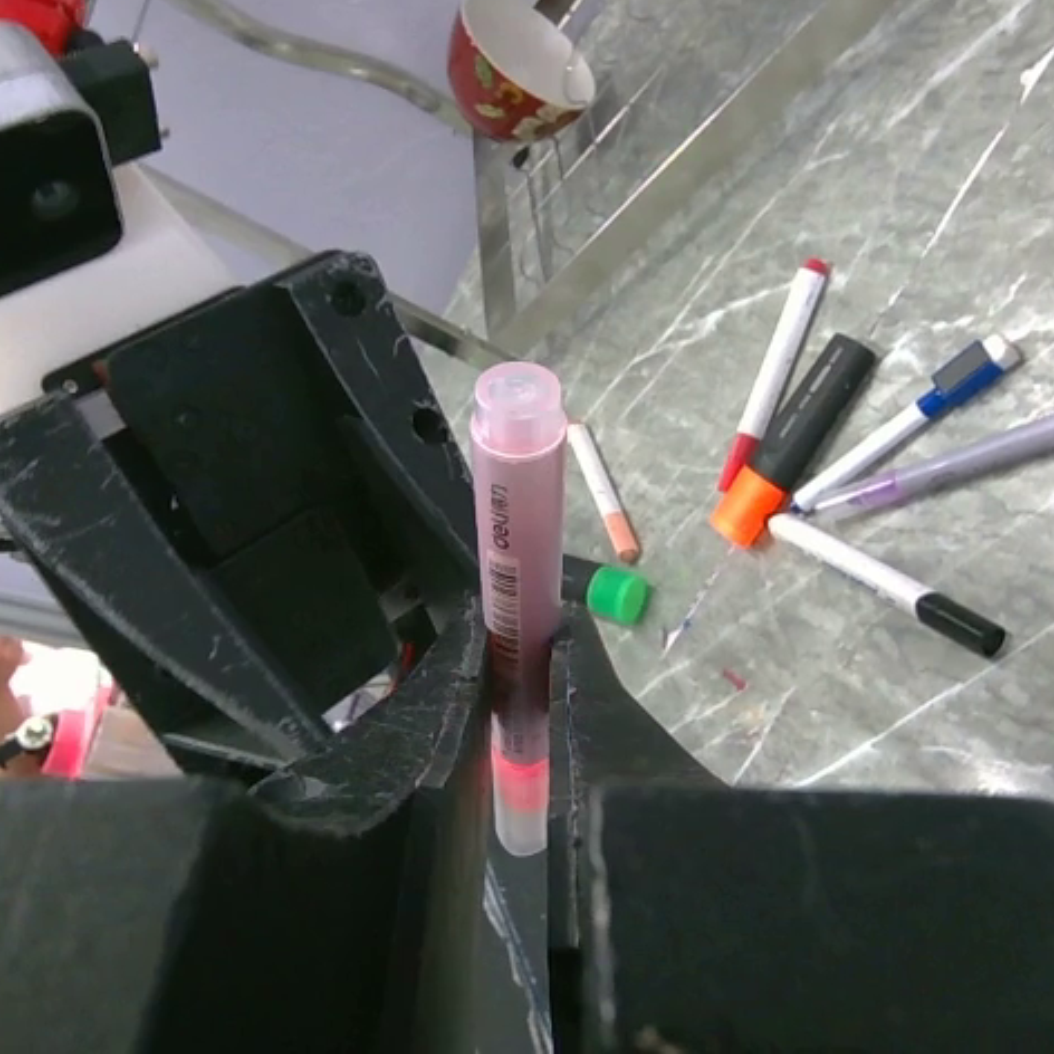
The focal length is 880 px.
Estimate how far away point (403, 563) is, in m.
0.20
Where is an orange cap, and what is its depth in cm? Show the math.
Location: (751, 501)
Edges: (728, 540), (767, 480)
Size in the image = sqrt((767 - 728)**2 + (540 - 480)**2) = 72 px
True size ~ 3.3 cm
Distance from the camera = focal length * true size / size in the image = 880 * 3.3 / 72 = 40.3 cm
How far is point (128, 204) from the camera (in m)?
0.18
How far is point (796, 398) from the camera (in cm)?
40.5
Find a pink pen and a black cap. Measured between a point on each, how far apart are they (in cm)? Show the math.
Pink pen: pixel (519, 423), depth ~ 10.0 cm
Black cap: pixel (938, 612), depth ~ 31.7 cm
Difference across the image ~ 15.0 cm
Depth difference = 31.7 - 10.0 = 21.7 cm
Distance = sqrt(difference across the image**2 + depth difference**2) = sqrt(15.0**2 + 21.7**2) = 26.4 cm
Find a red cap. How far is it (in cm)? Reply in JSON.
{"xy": [746, 445], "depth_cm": 42.9}
